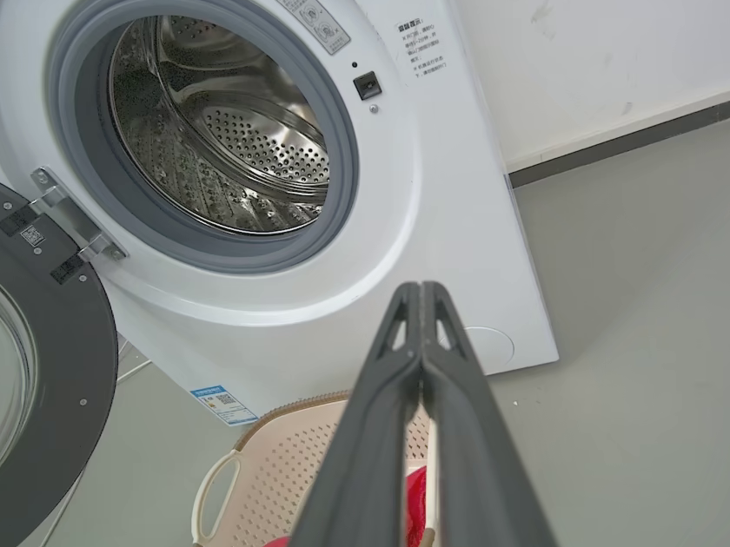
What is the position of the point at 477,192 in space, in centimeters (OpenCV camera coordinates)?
(12.1, -8.8, 45.6)

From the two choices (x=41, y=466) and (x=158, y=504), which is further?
(x=158, y=504)

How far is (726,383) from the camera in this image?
0.506 metres

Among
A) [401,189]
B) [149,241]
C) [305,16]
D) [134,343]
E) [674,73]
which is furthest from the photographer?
[674,73]

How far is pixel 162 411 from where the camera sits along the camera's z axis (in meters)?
1.064

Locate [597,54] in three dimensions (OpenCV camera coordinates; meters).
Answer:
(0.492, -0.469, 0.858)

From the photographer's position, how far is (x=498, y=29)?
2.859 ft

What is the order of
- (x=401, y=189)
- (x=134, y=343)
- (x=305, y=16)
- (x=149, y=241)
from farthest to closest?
(x=134, y=343) > (x=149, y=241) > (x=401, y=189) > (x=305, y=16)

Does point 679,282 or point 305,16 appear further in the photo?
point 679,282

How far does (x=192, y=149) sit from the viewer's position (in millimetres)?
893

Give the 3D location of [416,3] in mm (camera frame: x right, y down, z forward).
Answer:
(43, -227, 355)

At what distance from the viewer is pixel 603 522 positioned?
467mm

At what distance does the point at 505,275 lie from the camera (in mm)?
525

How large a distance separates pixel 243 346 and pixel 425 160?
0.411 m

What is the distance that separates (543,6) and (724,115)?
0.492 m

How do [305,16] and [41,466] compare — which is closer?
[305,16]

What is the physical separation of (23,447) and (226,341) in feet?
0.844

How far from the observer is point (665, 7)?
0.784 metres

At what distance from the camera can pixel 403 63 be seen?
0.386 m

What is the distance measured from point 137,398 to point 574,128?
1.269 m

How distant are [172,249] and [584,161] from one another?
3.009 feet

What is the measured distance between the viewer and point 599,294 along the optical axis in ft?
2.324

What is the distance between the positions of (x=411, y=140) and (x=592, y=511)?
1.575 ft
